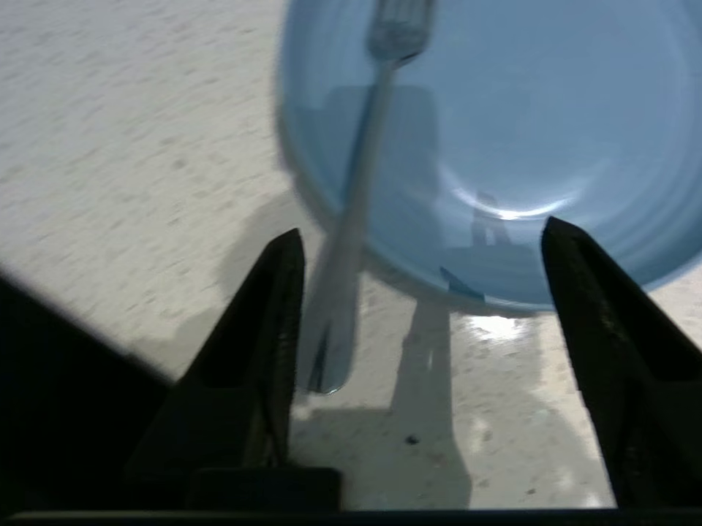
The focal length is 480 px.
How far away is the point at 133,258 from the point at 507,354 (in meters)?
0.15

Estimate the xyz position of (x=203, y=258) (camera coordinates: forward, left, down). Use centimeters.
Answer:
(18.6, 5.7, -0.1)

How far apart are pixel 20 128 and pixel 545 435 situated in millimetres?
239

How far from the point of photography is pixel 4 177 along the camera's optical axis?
0.621 ft

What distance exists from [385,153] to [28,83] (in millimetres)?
146

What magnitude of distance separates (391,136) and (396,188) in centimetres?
2.1

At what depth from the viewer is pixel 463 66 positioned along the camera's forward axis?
188 millimetres

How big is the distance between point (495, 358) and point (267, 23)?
170 mm

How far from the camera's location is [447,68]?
7.42 inches

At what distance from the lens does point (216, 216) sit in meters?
0.19

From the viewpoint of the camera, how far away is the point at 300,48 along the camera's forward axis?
0.19 metres

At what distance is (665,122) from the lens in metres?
0.18

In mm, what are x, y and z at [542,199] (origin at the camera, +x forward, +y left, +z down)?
(181, -75, -25)

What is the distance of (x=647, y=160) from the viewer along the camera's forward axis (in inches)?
6.95

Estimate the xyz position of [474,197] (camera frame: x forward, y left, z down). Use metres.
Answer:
(0.182, -0.048, -0.025)

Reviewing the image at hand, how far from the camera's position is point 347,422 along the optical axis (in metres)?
0.18

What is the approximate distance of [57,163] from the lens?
0.19m

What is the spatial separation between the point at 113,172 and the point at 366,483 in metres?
0.16
